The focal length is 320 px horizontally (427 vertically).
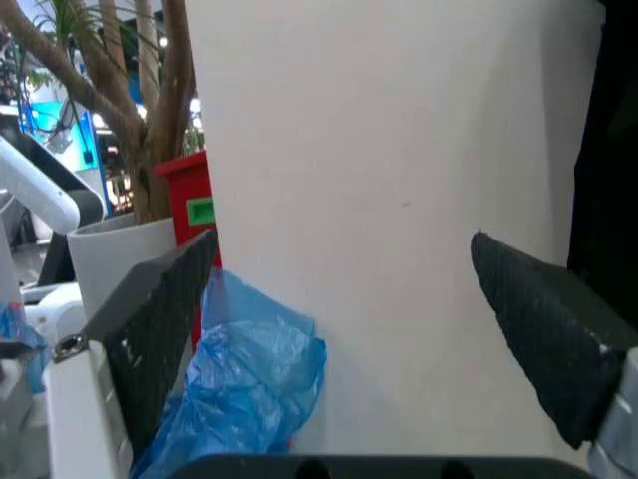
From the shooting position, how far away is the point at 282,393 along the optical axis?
0.419 metres

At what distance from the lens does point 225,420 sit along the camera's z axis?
0.370 meters

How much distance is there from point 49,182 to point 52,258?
10.19 inches

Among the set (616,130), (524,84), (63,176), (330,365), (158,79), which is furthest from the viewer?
(63,176)

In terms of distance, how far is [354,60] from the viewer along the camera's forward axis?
0.403 metres

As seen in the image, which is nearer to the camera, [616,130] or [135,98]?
[616,130]

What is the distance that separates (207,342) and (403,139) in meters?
0.316

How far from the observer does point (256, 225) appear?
46.3 cm

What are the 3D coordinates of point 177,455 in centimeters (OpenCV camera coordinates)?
(-15.7, 17.9, 36.3)

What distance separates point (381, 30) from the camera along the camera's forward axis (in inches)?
15.43

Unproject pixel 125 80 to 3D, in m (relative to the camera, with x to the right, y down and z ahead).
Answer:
(-0.503, -0.319, 0.839)

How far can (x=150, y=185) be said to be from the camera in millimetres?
840

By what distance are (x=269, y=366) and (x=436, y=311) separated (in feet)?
0.756

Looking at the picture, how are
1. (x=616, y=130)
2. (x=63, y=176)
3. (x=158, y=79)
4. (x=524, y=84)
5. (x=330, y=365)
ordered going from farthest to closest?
(x=63, y=176)
(x=158, y=79)
(x=330, y=365)
(x=524, y=84)
(x=616, y=130)

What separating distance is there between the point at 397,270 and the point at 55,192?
152.7cm

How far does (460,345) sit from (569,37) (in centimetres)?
30.4

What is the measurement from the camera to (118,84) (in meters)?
0.827

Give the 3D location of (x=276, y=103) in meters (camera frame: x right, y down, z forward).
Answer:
(-0.054, -0.138, 0.428)

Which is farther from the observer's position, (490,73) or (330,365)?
(330,365)

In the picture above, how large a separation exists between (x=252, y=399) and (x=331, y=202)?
8.38 inches

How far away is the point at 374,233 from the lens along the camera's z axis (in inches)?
17.23

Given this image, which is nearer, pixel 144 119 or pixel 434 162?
pixel 434 162

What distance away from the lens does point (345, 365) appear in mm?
478
